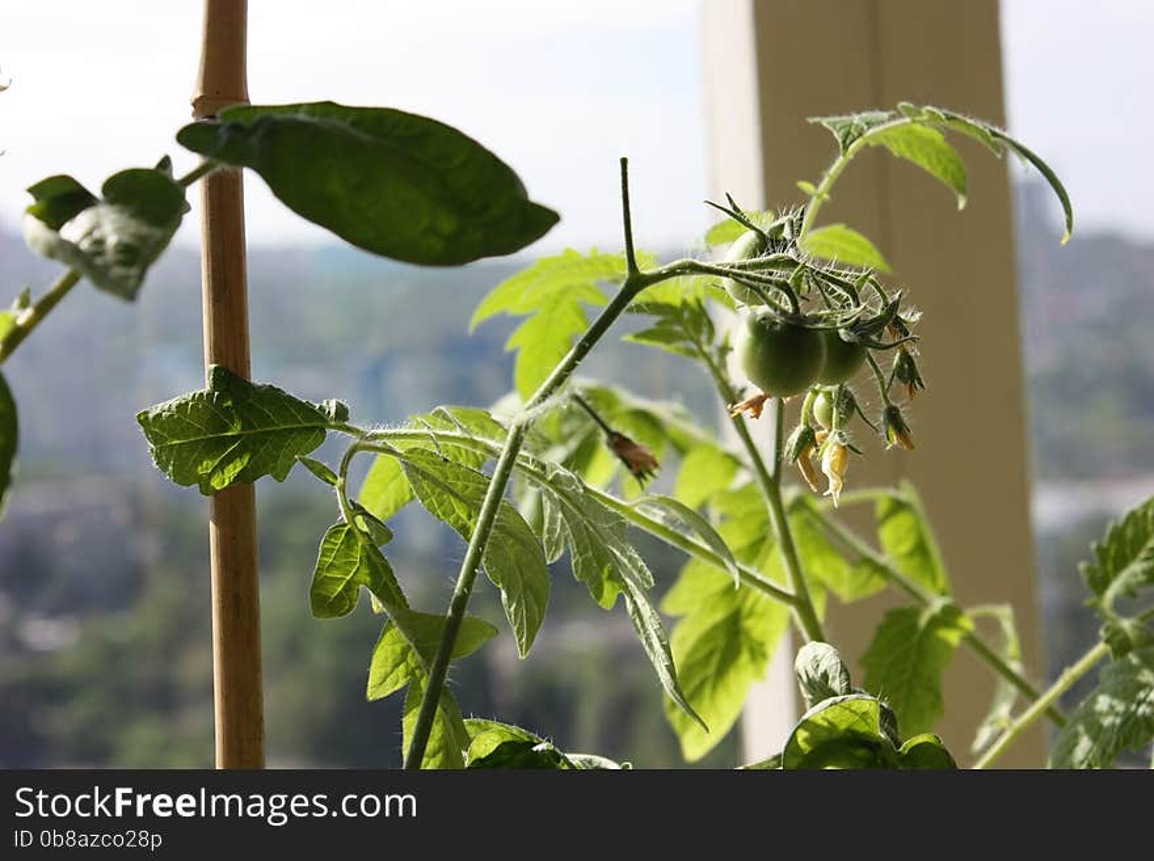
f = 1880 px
1. Is the width of the unripe green tomato at (x=778, y=354) above 0.9 cm? Yes or no?
Yes
2. Give me the range from the camera to the unripe green tomato at (x=778, y=354). In cm, please.
40.1
3. What is the distance between the camera and the small green leaflet at (x=379, y=178), in cm?
36.4
4. How wide is the small green leaflet at (x=379, y=178), for grasping purposes, in cm?
2.7
5. How far back from the lens is the plant stem at (x=505, y=473), in cm?
40.7
6. what is distance of the hairy green stem at (x=592, y=492) to the camera
In cm, please.
48.3
